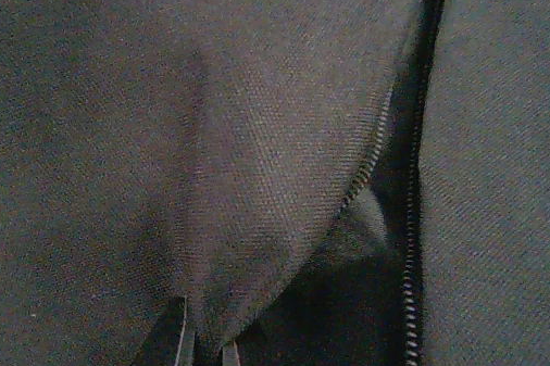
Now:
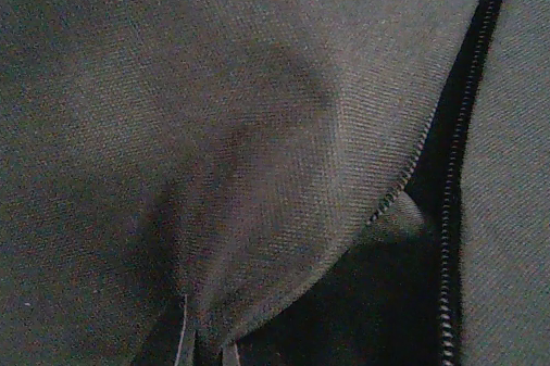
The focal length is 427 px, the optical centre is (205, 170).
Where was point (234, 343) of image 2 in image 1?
on the gripper
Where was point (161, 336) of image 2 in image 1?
on the gripper
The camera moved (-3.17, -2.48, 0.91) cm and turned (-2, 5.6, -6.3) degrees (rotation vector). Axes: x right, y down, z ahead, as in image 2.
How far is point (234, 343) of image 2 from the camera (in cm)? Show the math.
In image 1: it moves with the camera, so can't triangulate
Estimated depth ≈ 7.2 cm
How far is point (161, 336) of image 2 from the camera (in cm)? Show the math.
In image 1: it moves with the camera, so can't triangulate
Estimated depth ≈ 7.3 cm
